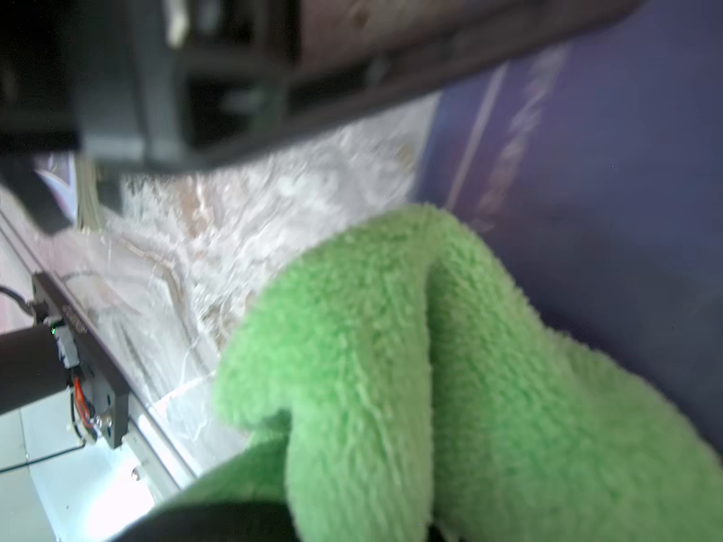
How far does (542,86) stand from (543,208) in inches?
1.04

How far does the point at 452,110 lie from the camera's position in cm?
8.2

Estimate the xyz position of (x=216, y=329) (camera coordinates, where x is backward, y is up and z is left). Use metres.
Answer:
(-0.157, -0.029, 0.077)

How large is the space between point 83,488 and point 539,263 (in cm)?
54.5

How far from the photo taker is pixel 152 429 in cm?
22.1

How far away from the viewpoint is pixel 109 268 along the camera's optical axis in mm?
217

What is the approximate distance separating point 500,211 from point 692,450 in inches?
2.30

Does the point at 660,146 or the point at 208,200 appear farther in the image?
the point at 208,200

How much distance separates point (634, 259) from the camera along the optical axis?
0.069 metres

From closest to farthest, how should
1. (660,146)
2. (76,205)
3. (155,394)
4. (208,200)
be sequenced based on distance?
(660,146), (208,200), (76,205), (155,394)

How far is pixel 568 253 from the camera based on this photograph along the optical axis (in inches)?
2.94

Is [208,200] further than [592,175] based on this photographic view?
Yes

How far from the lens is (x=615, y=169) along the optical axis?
0.068 m

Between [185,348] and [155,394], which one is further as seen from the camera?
[155,394]

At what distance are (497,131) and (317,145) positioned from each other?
58 mm

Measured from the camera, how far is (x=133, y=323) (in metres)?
0.210

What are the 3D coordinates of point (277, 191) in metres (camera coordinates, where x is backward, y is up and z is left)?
(-0.119, 0.030, 0.034)

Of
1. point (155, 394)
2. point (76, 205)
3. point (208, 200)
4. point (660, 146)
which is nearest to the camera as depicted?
point (660, 146)

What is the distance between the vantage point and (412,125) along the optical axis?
8.8 cm

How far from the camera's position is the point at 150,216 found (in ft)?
0.574

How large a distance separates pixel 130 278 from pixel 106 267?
0.040 metres

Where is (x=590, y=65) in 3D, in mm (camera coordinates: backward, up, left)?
(-67, 41, -49)
